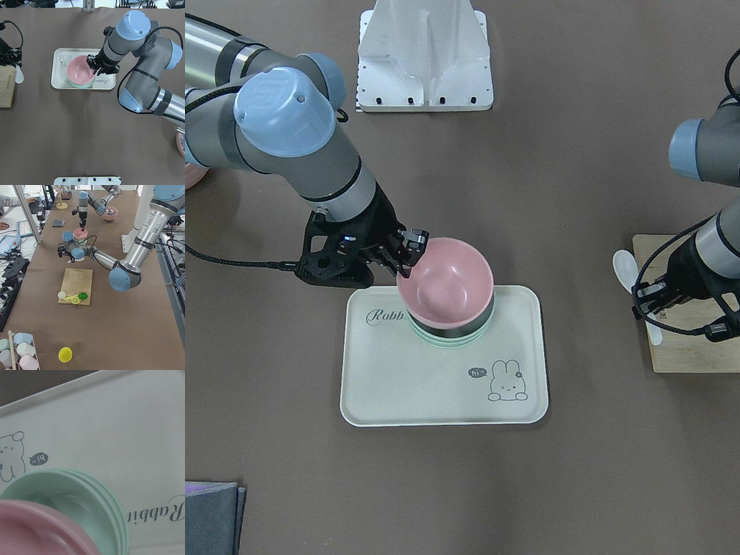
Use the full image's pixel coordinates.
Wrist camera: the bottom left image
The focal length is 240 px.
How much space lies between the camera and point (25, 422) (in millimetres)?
319

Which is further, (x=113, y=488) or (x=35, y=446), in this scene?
(x=35, y=446)

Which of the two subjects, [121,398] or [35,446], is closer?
[121,398]

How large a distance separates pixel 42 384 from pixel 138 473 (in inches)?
6.66

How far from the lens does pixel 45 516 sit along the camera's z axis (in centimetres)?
18.9

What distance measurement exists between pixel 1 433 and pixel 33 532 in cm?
18.8

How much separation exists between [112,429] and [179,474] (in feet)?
0.30

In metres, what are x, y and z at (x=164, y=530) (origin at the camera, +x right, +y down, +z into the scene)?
(0.081, 0.077, 0.264)

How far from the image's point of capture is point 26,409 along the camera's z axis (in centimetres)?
31.8

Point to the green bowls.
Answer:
(81, 495)

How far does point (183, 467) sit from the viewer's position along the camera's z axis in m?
0.26

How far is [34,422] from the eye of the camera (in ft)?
1.03

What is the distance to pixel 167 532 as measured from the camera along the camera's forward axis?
26.4cm

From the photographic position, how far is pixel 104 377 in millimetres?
284

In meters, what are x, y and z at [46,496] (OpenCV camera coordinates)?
(-0.053, 0.040, 0.272)

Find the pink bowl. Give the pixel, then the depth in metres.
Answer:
(5, 554), 0.192 metres

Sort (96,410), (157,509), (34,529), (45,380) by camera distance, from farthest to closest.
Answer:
(45,380)
(96,410)
(157,509)
(34,529)

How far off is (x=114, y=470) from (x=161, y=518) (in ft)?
0.25

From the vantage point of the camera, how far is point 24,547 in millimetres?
192
